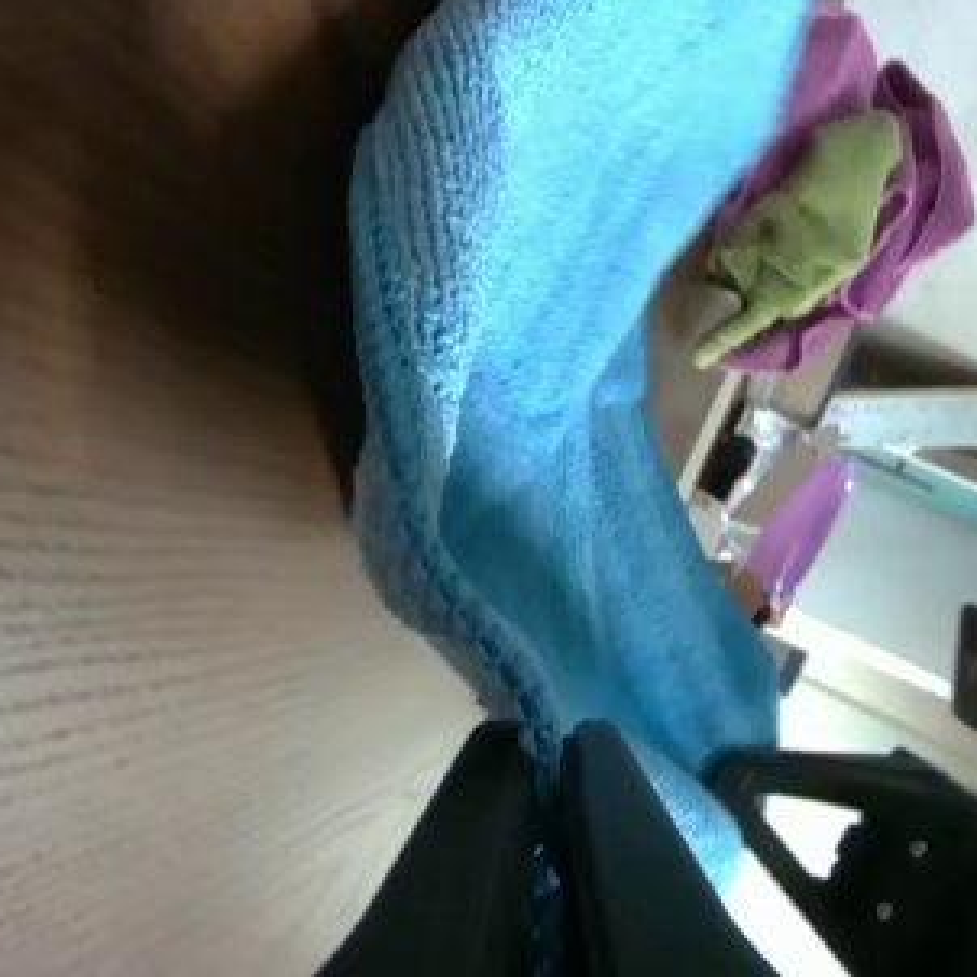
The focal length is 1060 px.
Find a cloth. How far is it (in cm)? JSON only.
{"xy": [794, 250], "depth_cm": 53.4}
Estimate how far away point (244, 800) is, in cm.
24.4
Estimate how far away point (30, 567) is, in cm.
12.8
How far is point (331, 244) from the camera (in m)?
0.17
